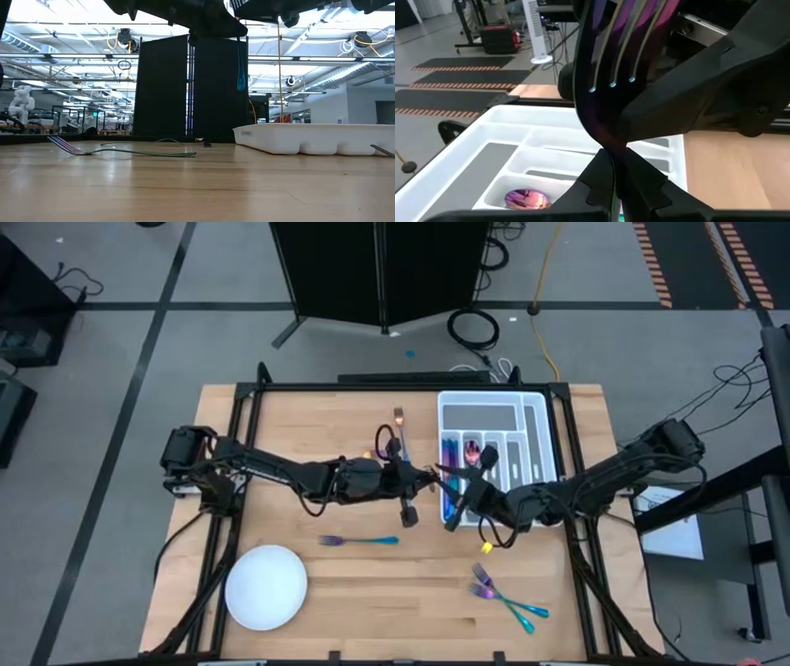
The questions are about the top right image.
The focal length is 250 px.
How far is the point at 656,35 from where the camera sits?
8.6cm

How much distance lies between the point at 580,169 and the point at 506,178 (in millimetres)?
112

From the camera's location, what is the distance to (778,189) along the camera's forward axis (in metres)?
0.34

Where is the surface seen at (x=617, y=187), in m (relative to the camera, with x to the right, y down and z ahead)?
(0.010, 0.029, 0.092)

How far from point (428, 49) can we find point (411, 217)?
4660 mm

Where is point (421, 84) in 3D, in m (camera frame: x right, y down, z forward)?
(-2.036, -0.311, 2.946)

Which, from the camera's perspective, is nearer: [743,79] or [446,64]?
[743,79]

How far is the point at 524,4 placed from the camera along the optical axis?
2979 millimetres

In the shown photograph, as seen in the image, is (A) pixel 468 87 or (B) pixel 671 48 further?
(A) pixel 468 87

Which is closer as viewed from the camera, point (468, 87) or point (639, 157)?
point (639, 157)

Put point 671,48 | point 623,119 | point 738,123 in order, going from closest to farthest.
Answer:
point 623,119
point 738,123
point 671,48

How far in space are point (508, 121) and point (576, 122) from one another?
5.53 inches

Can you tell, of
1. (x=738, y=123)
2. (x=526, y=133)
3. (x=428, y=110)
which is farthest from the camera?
(x=428, y=110)

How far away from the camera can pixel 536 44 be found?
3.20 meters

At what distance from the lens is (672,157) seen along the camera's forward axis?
384 mm

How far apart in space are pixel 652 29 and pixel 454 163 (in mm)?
457

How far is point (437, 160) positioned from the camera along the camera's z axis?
16.19 inches

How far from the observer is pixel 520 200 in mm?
338

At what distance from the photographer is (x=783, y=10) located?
0.09 meters

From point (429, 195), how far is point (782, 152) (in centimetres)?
57.9

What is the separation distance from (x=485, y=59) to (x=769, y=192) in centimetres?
369.3

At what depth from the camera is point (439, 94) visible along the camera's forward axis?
8.770ft

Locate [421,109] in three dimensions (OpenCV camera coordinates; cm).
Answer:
(-168.2, -1.0, 243.7)
